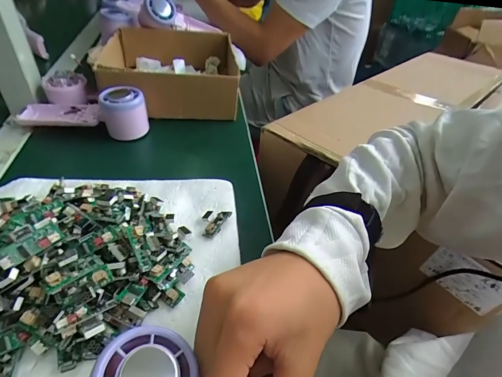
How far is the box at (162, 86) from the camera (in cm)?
53.9
